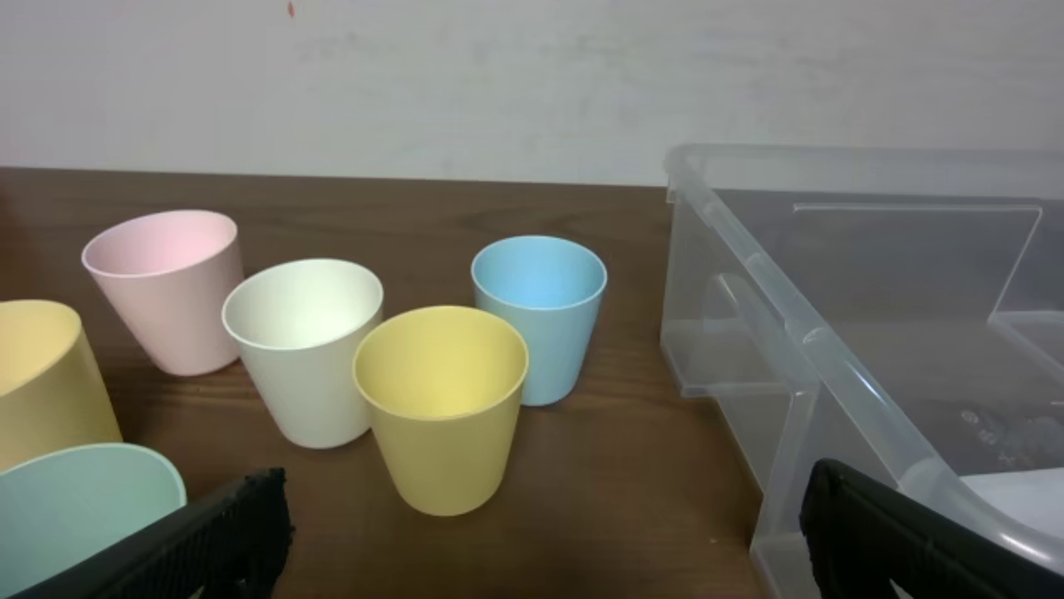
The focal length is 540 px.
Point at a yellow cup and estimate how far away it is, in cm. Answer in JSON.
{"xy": [441, 360], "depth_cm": 27.9}
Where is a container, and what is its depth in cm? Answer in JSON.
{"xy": [862, 321], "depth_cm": 41.4}
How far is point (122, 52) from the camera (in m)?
0.517
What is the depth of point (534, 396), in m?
0.325
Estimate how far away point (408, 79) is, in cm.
53.9
